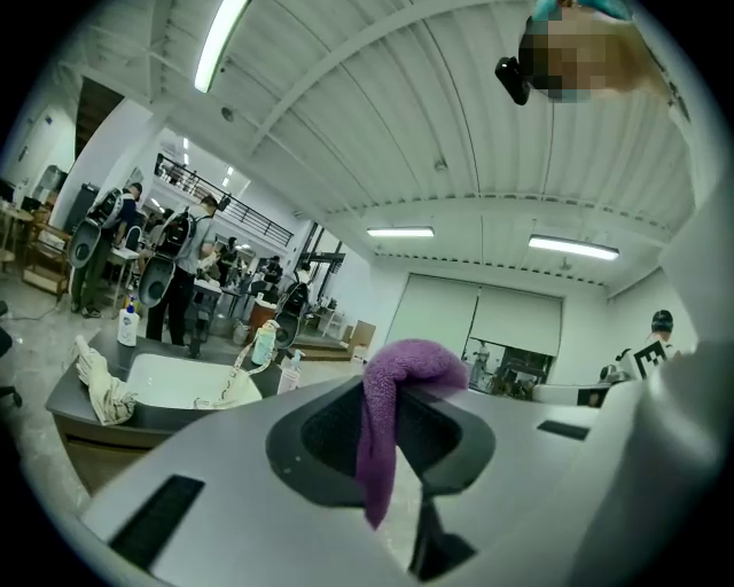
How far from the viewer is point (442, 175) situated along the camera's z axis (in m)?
1.67

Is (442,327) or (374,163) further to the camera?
(442,327)

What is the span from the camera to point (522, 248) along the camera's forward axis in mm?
2222

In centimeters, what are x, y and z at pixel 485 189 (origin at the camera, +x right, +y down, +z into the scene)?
(131.1, -116.7, 158.5)

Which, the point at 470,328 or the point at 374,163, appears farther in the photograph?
the point at 470,328

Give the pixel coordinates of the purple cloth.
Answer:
(382, 399)

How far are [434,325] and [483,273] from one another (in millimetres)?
1546

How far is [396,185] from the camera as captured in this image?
6.827ft

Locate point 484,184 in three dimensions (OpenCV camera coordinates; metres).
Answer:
(1.261, -1.197, 1.523)

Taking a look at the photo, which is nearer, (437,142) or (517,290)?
(437,142)

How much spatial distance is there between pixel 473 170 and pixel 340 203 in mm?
2232

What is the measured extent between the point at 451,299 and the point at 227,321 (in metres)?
4.34

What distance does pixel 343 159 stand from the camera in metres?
1.88

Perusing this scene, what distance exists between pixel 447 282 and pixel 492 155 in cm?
291.9

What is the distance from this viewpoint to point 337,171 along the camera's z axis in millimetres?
2112

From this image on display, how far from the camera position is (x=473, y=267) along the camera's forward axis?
3.42m

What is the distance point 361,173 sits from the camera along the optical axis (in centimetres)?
205.7

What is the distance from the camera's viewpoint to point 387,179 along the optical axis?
2.03 meters
